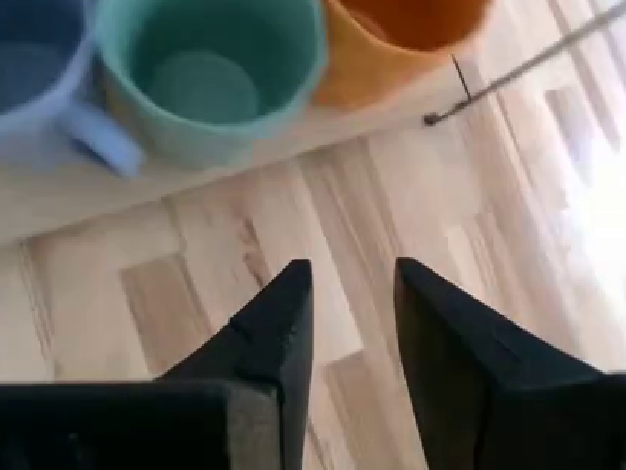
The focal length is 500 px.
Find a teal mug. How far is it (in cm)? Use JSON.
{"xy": [211, 20], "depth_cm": 24.1}
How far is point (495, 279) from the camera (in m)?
0.371
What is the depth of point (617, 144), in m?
0.427
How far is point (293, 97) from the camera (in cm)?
20.2
